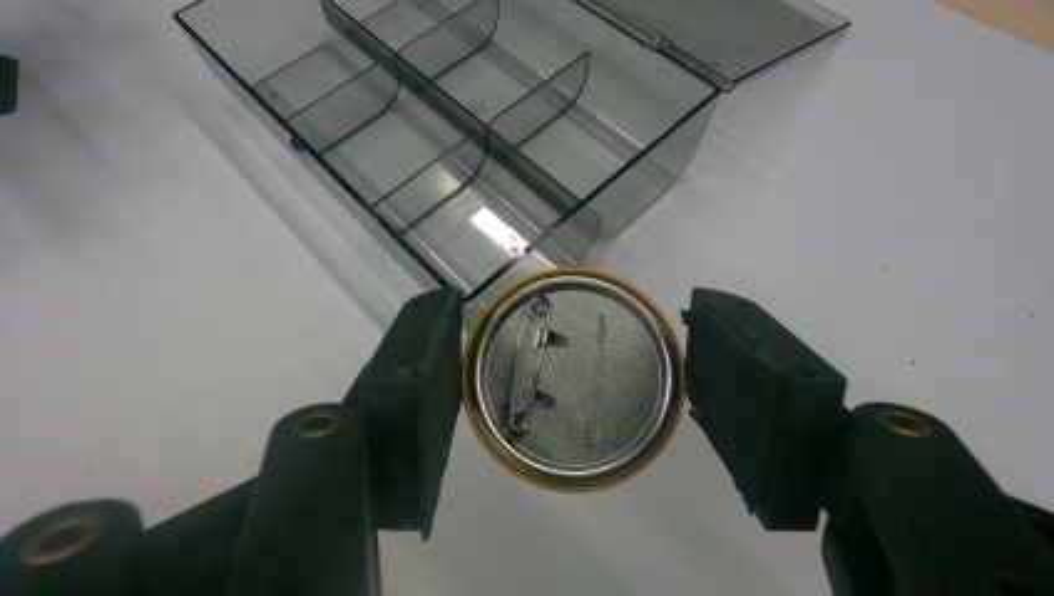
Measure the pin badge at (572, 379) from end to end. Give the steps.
Physical span: about 4.0 cm
Opposite edges: (572, 269), (572, 490)
Span in the image = 490 - 269 = 221 px
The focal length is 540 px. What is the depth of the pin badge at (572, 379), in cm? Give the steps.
Distance = focal length * physical span / span in the image = 540 * 4.0 / 221 = 9.8 cm
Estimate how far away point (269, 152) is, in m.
0.240
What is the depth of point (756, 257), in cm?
21.0
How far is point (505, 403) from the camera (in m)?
0.095
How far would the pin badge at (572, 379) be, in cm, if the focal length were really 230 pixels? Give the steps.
Distance = focal length * physical span / span in the image = 230 * 4.0 / 221 = 4.2 cm
